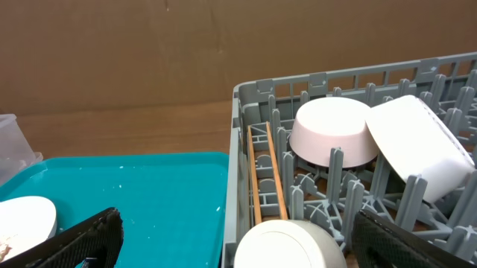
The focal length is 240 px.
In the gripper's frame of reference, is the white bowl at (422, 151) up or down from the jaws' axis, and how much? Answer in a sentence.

The up/down move of the end effector in its own frame that lines it up with the white bowl at (422, 151) is 33 millimeters down.

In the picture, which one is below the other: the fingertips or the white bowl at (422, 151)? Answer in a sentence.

The fingertips appear below the white bowl at (422, 151) in the picture.

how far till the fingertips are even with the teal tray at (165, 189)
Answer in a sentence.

The axial distance from the jaws to the teal tray is 227 millimeters.

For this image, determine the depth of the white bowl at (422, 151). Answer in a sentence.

The image puts the white bowl at (422, 151) at a depth of 216 millimeters.

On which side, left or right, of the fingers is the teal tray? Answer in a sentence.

To center on the teal tray, the arm must translate left.

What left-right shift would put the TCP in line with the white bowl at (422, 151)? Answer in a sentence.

Compared with the fingertips, the white bowl at (422, 151) sits off to the side by 167 millimeters right.

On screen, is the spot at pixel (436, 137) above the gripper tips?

Yes.

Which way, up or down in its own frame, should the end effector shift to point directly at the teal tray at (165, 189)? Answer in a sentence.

In the tool frame, the vertical direction toward the teal tray at (165, 189) is down.

